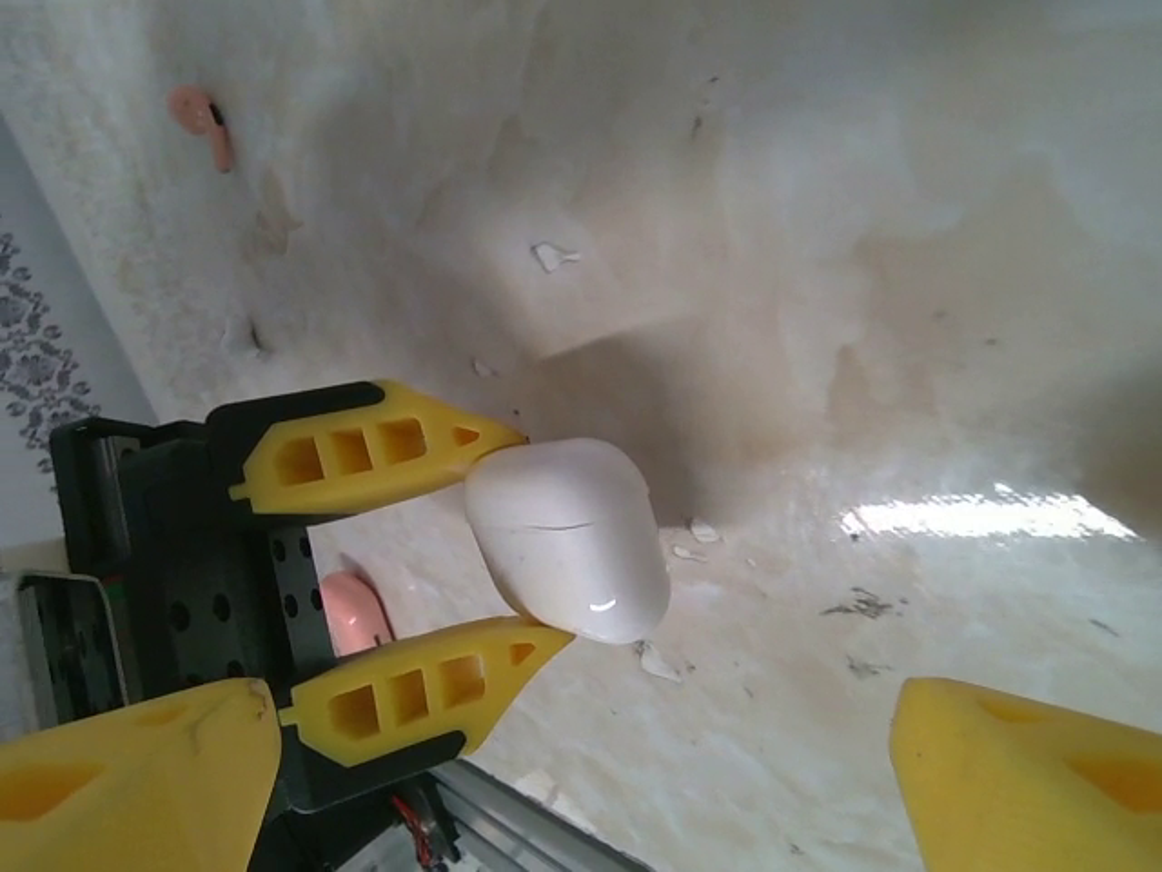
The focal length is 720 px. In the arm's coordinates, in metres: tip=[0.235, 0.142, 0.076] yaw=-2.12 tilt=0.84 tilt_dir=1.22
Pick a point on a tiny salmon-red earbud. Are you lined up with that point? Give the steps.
Tiny salmon-red earbud: at (191, 108)
Where the gripper would land if lowered vertically: (852, 498)
Offset right in the picture ≈ -0.276 m
Offset up in the picture ≈ 0.037 m
Picture right, in the arm's axes = (cos(yaw), sin(yaw)) = (cos(-2.12), sin(-2.12)) = (-0.522, -0.853)
Picture up, in the arm's axes = (-sin(yaw), cos(yaw)) = (0.853, -0.522)
Move = offset right × picture right + offset up × picture up = -0.276 × (-0.522, -0.853) + 0.037 × (0.853, -0.522) = (0.176, 0.216) m
Goal = tip + move = (0.235, 0.142) + (0.176, 0.216) = (0.411, 0.358) m
Distance to move = √(0.176² + 0.216²) = 0.279 m
Lined up (within 0.02 m)? 0.279 ≥ 0.02, so no
